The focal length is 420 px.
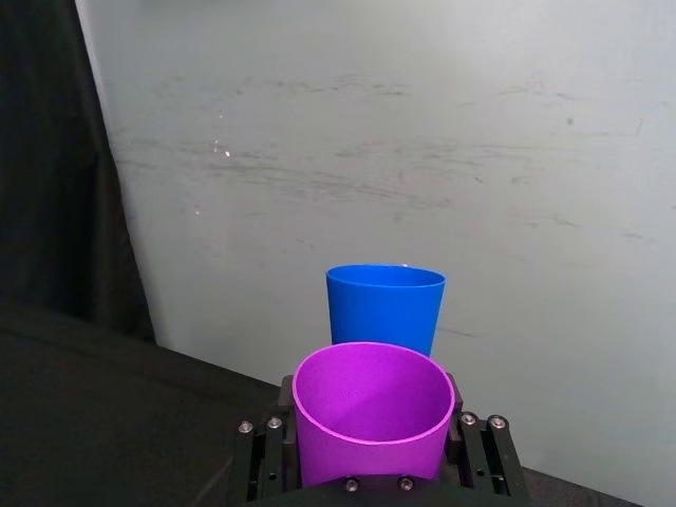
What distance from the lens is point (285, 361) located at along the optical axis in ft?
2.584

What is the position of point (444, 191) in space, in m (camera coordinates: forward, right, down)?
(0.546, 0.140, -0.082)

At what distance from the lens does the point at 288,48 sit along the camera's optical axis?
1.917 feet

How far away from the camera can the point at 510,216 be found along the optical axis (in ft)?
1.697

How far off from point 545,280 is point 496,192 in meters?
0.127

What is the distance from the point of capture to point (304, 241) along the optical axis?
67.7 centimetres

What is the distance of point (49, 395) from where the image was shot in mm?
395

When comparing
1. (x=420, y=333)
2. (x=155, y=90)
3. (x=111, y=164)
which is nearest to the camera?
(x=420, y=333)

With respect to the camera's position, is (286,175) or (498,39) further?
(286,175)

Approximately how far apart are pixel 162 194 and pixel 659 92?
2.517 feet

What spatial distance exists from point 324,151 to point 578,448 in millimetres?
550

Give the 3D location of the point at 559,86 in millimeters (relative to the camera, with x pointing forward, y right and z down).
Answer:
(452, 243, -184)

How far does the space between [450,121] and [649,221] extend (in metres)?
0.247

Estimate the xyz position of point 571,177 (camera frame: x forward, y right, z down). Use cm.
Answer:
(47.3, 26.9, -8.7)

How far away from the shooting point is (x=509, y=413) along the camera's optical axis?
0.604 m

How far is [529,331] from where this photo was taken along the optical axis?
0.552 m

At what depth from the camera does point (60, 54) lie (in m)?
0.693

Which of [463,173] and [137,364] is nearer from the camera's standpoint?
[137,364]

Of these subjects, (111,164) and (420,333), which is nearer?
(420,333)

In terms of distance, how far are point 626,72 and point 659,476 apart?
1.643 ft

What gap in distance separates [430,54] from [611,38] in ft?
0.611

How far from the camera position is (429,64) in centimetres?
50.6

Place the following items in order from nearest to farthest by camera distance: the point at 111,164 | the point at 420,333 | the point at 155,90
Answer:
the point at 420,333 < the point at 155,90 < the point at 111,164
